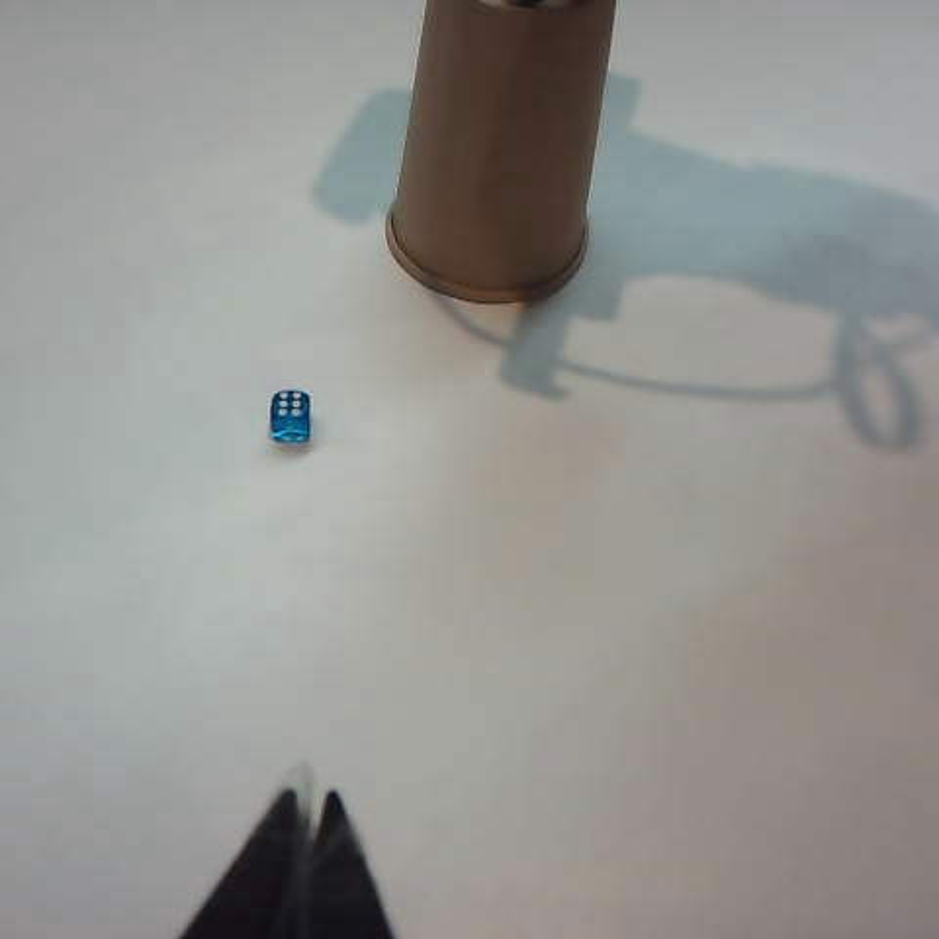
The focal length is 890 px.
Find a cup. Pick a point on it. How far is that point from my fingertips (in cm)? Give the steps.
Where the fingertips would meet: pixel (305, 827), depth ≈ 9.5 cm
Cup: pixel (497, 157), depth ≈ 26.4 cm
Ahead = object depth - fingertip depth = 26.4 - 9.5 = 16.9 cm
Right of the fingertips ≈ 4.1 cm
Down from the fingertips ≈ -13.1 cm
Straight-line distance = sqrt(ahead^2 + right^2 + down^2) = sqrt(16.9^2 + 4.1^2 + (-13.1)^2) = 21.8 cm
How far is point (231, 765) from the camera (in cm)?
21.2
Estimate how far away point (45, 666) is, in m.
0.23
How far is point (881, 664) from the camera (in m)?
0.23
